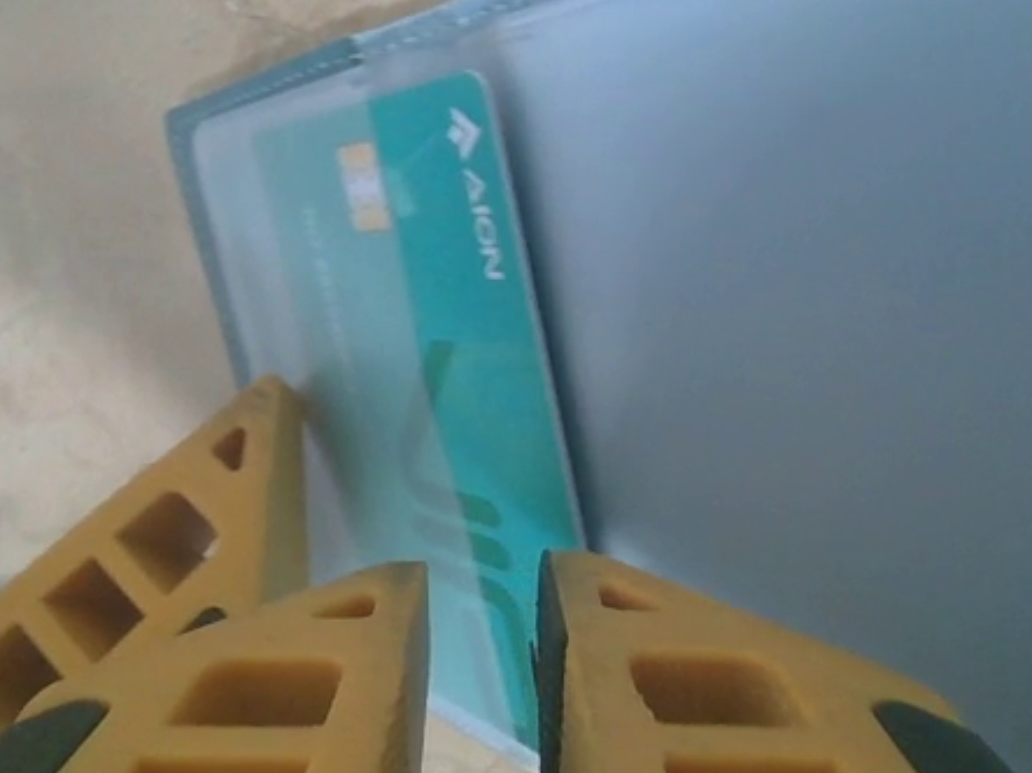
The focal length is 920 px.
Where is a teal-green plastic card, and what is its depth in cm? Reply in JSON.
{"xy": [387, 185], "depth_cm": 11.9}
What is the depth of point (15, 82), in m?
0.22
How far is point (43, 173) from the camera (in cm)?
22.2
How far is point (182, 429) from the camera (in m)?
0.20
